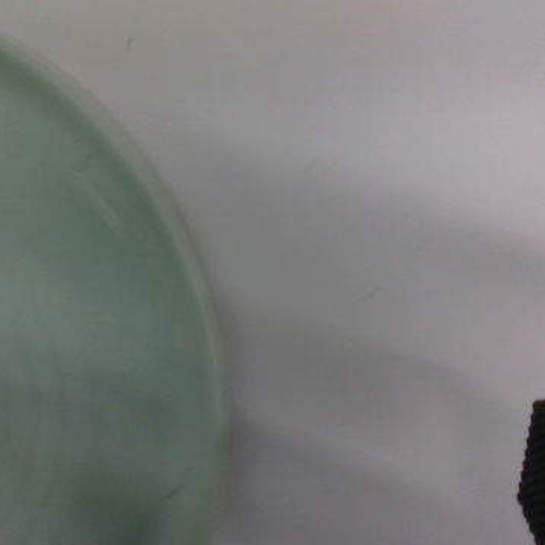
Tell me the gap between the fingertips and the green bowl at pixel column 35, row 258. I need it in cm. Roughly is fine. Roughly 8 cm
